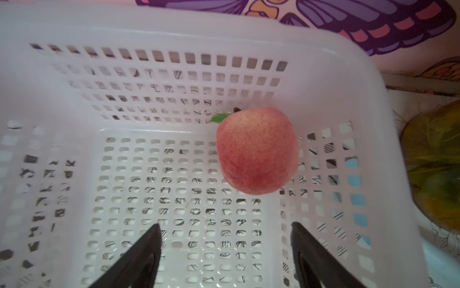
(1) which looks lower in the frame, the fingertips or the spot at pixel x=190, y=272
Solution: the spot at pixel x=190, y=272
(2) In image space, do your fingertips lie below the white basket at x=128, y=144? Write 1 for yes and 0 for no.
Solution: 1
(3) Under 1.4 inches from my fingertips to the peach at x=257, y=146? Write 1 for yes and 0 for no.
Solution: 0
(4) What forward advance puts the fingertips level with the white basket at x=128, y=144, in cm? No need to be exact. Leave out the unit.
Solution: 9
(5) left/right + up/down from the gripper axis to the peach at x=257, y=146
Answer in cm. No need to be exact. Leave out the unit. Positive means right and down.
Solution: 2, -4
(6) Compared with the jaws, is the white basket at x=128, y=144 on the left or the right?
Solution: left
